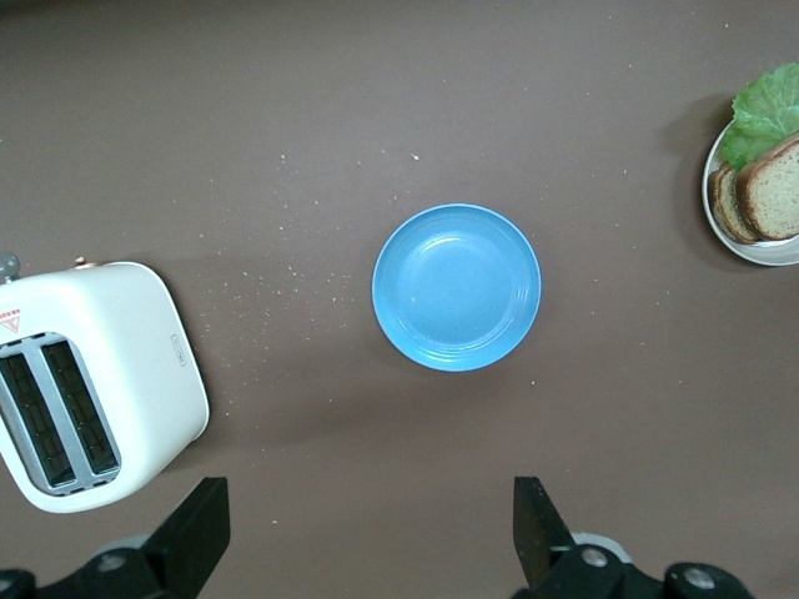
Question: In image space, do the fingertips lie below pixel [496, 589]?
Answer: No.

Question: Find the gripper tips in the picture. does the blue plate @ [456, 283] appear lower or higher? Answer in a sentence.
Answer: In the picture, the blue plate @ [456, 283] appears higher than the gripper tips.

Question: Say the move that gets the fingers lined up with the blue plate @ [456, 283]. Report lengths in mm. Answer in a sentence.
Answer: The horizontal and vertical correction to target the blue plate is 72 mm right and 51 mm up.

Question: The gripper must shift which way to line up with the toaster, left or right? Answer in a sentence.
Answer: Relative to the gripper, the toaster is on the left.

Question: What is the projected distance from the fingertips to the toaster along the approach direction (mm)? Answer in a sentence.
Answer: The approach depth from the fingertips to the toaster is about 262 mm.

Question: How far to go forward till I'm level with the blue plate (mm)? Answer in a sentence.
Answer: Along where the gripper points, the separation between its tips and the blue plate is 425 mm.

